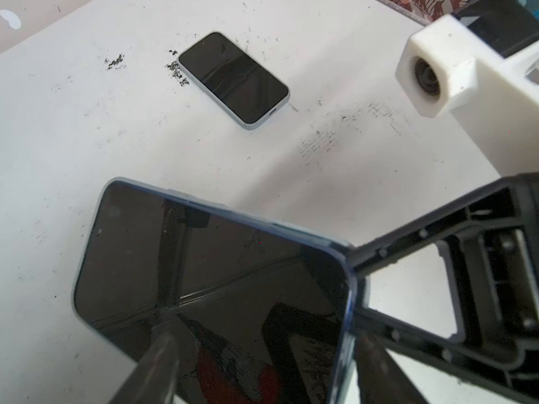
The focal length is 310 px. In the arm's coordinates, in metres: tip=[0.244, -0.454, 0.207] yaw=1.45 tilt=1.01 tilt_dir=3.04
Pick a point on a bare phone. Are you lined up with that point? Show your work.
Bare phone: pixel (233, 78)
Spot straight below the gripper: (266, 351)
Error right in the picture ≈ -0.043 m
Error up in the picture ≈ 0.286 m
Picture right, in the arm's axes = (cos(yaw), sin(yaw)) = (cos(1.45), sin(1.45)) = (0.121, 0.993)
Picture up, in the arm's axes = (-sin(yaw), cos(yaw)) = (-0.993, 0.121)
Move = error right · picture right + error up · picture up = -0.043 · (0.121, 0.993) + 0.286 · (-0.993, 0.121) = (-0.289, -0.008) m
Target = tip + move = (0.244, -0.454) + (-0.289, -0.008) = (-0.045, -0.462) m
Distance to move = √((-0.289)² + (-0.008)²) = 0.289 m
Lined up (within 0.02 m)? 0.289 ≥ 0.02, so no
